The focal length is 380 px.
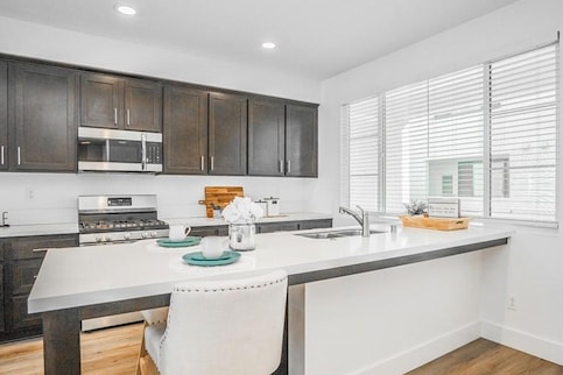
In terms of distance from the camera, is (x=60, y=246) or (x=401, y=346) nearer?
(x=401, y=346)

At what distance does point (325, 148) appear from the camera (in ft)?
16.8

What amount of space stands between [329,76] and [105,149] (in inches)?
114

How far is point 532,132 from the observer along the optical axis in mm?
2869

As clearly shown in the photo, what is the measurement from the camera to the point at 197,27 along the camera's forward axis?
3546mm

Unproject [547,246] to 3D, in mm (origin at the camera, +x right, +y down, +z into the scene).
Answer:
(2013, 445, 2734)

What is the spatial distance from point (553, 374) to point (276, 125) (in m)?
3.64

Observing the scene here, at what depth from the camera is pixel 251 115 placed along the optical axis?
4552 millimetres

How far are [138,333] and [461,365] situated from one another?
266 cm

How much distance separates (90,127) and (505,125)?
3695 mm

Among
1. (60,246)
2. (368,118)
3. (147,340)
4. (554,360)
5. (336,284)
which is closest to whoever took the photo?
(147,340)

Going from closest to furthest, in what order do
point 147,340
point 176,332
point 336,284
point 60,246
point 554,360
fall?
1. point 176,332
2. point 147,340
3. point 336,284
4. point 554,360
5. point 60,246

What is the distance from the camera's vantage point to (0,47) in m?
3.44

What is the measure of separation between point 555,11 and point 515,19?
0.29m

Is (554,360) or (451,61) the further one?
(451,61)

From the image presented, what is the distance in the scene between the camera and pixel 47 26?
3.61m

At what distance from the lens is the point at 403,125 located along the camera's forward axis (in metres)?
4.01

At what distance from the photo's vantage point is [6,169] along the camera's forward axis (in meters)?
3.34

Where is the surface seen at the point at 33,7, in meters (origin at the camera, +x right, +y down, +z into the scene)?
(-2.03, -1.47, 3.23)

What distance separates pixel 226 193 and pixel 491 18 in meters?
3.17

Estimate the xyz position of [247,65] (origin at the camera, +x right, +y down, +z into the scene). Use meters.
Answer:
(-0.41, -1.50, 4.70)

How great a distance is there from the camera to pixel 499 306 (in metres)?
3.02

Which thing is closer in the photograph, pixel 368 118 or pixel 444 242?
pixel 444 242
